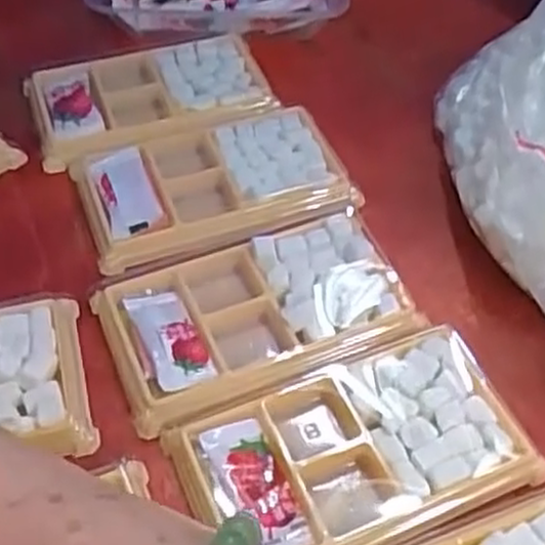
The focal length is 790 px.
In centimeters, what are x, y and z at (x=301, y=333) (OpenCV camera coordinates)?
(1.3, 2.7, 34.9)

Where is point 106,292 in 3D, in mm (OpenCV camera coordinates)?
(-77, 9, 362)

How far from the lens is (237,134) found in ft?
1.446

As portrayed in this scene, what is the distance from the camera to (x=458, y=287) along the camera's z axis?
0.384 m

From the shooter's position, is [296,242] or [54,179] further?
[54,179]

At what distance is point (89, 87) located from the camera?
17.94 inches

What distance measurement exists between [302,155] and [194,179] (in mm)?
60

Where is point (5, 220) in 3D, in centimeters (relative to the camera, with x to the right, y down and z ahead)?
(-13.9, -2.7, 40.8)

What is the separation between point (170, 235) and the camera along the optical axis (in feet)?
1.276

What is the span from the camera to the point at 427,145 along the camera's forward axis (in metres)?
0.440

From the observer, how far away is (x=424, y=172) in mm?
428

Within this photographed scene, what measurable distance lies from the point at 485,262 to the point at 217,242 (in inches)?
5.25

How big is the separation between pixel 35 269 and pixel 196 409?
0.121 metres

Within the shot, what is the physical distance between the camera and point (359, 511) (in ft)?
1.007

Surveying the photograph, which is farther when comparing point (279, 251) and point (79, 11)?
point (79, 11)

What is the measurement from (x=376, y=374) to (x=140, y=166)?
170mm

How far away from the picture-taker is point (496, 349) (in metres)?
0.365

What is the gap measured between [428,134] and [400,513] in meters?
0.227

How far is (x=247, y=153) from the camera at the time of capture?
0.432 metres

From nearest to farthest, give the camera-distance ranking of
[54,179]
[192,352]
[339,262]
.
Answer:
[192,352]
[339,262]
[54,179]

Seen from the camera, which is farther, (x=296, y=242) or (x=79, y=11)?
(x=79, y=11)

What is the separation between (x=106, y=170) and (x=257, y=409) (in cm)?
16.4

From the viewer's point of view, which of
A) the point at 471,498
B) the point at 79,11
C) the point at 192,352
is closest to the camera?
the point at 471,498
